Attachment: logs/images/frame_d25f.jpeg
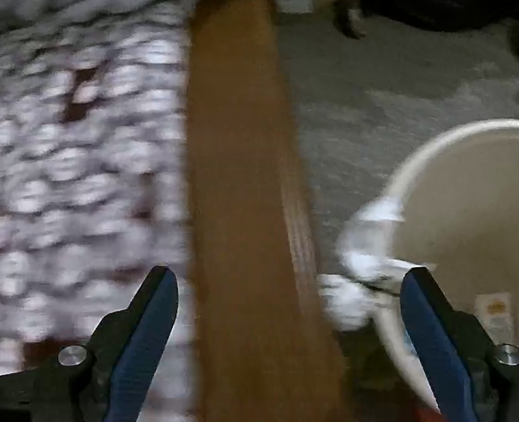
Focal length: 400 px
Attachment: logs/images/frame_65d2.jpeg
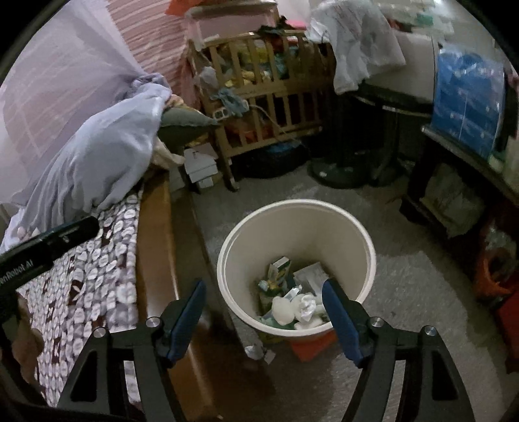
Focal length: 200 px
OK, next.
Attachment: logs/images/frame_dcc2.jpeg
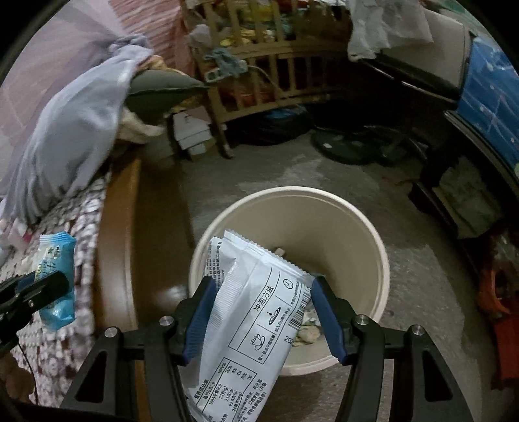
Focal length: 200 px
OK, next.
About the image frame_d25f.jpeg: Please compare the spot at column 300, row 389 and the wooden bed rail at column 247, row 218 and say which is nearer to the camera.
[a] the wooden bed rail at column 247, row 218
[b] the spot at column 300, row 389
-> [b] the spot at column 300, row 389
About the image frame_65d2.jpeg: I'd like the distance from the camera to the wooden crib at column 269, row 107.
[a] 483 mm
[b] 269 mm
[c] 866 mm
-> [c] 866 mm
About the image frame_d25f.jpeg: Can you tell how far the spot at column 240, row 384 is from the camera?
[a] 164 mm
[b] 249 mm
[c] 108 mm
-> [a] 164 mm
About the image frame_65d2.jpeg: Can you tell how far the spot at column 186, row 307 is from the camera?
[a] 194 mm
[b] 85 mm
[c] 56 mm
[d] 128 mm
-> [b] 85 mm
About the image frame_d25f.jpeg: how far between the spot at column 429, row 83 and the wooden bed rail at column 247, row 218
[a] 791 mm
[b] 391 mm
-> [a] 791 mm
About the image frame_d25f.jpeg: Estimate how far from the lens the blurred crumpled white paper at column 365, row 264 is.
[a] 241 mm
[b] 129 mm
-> [a] 241 mm
